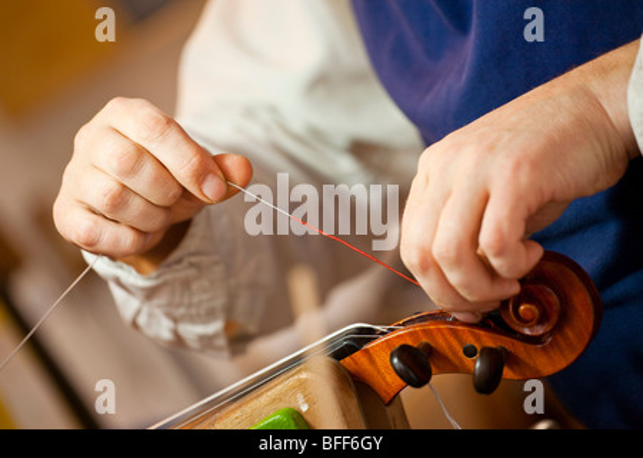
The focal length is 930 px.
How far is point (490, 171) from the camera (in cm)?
39.1
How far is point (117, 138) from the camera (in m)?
0.49
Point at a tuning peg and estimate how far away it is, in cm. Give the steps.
Location: (489, 368)
Opposite edges: (480, 392), (496, 347)
Apparent span = √((496 - 480)² + (392 - 347)²) = 48 px
Physical span ≈ 2.1 cm
Distance = focal length · physical span / apparent span = 930 · 2.1 / 48 = 40.7 cm
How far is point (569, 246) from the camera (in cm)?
52.0
